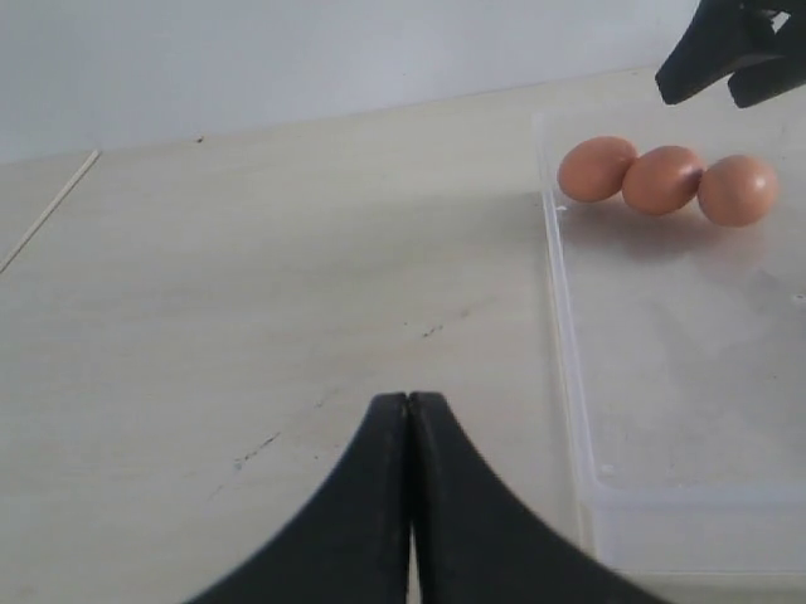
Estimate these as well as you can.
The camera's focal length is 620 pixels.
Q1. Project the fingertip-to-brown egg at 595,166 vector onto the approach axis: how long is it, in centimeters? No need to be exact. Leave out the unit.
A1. 31

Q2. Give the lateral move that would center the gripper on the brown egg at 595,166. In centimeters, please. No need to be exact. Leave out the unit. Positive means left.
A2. -13

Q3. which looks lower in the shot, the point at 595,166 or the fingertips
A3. the fingertips

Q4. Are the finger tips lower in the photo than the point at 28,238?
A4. yes

